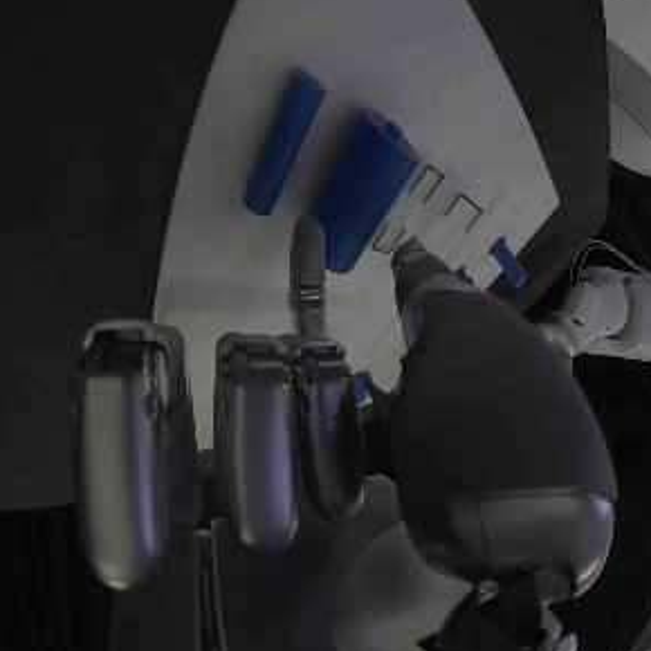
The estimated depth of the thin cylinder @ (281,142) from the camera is 4.2 inches.
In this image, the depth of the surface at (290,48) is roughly 3.7 inches.
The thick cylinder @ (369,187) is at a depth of 4.7 inches.
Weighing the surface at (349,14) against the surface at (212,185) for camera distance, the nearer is the surface at (349,14).
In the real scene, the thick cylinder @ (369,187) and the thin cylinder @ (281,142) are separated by 1.5 inches, point to point.
